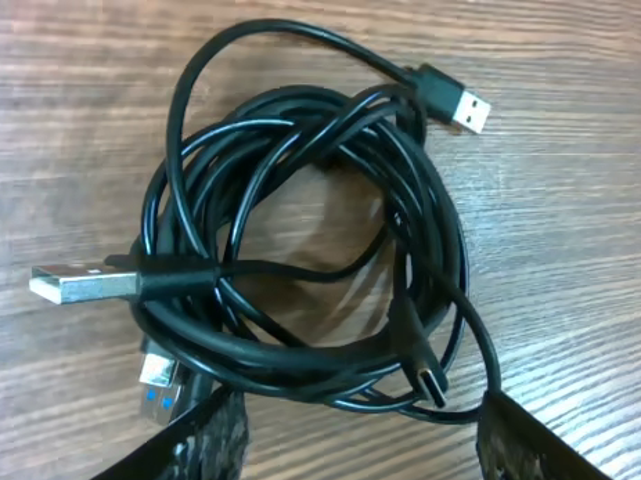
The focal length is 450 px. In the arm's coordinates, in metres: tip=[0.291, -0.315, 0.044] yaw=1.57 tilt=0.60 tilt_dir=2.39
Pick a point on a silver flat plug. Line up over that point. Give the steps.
Silver flat plug: at (82, 282)
Going straight down, the gripper lands at: (337, 386)
Gap right in the image ≈ -0.053 m
Gap up in the image ≈ 0.027 m
Image right, in the arm's axes = (cos(yaw), sin(yaw)) = (cos(1.57), sin(1.57)) = (0.001, 1.000)
Image up, in the arm's axes = (-sin(yaw), cos(yaw)) = (-1.000, 0.001)
Move = gap right × image right + gap up × image up = -0.053 × (0.001, 1.000) + 0.027 × (-1.000, 0.001) = (-0.027, -0.053) m
New position = tip + move = (0.291, -0.315) + (-0.027, -0.053) = (0.264, -0.368) m
Distance to move = √((-0.027)² + (-0.053)²) = 0.059 m
Lined up before the move (within 0.02 m)? 0.059 ≥ 0.02, so no
